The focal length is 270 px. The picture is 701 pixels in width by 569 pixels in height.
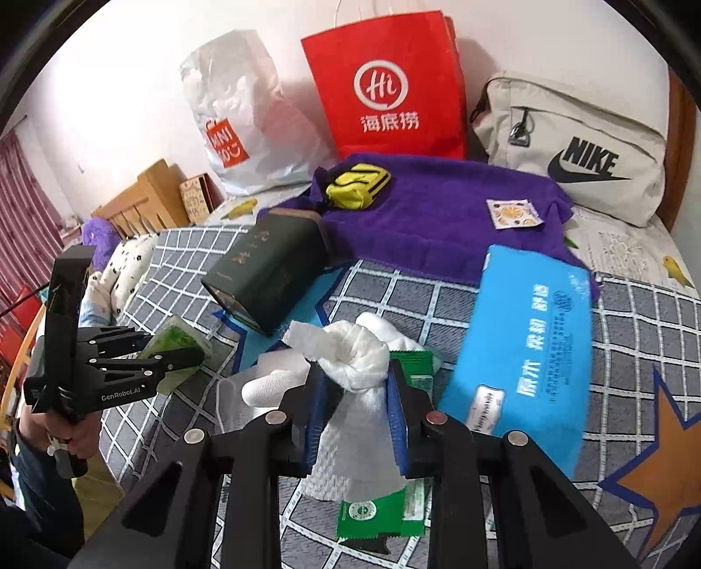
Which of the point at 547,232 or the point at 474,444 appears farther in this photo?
the point at 547,232

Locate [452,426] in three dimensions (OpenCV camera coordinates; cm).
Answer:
(2.9, 3.9, 7.2)

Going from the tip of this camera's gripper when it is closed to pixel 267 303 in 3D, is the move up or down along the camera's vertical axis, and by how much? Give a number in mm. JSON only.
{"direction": "up", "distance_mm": 32}

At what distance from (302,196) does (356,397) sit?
0.328 meters

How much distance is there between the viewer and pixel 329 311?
0.252m

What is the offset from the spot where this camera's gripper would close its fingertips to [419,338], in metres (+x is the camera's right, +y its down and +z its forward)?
(0.051, -0.003, 0.084)

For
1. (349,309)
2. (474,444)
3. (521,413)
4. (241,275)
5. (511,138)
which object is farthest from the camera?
(511,138)

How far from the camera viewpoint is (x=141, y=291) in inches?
14.93

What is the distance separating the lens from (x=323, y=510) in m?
0.140

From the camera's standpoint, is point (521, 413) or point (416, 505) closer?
point (521, 413)

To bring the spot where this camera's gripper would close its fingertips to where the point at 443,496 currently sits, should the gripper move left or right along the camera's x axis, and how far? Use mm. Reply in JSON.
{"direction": "right", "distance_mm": 18}

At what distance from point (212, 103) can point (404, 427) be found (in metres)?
0.514

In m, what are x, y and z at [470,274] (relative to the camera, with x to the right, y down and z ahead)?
(0.102, -0.020, 0.224)

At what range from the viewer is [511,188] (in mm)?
305

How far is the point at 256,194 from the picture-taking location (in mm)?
492

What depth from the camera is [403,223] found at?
12.26 inches

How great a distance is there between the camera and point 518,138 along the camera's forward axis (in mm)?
279

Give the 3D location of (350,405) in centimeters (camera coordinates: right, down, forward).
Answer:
(-0.2, 4.2, 9.8)

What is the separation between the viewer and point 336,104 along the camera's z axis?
1.192 ft

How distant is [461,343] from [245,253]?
212 mm

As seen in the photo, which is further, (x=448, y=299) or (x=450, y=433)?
(x=448, y=299)

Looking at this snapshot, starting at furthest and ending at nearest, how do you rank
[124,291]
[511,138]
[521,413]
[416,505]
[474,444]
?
[124,291], [511,138], [416,505], [521,413], [474,444]

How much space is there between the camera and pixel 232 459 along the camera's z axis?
0.063 meters

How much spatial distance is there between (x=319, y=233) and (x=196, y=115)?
0.380 m

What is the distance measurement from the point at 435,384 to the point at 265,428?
147mm

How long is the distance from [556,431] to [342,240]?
0.251 metres

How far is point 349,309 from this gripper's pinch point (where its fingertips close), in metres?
0.121
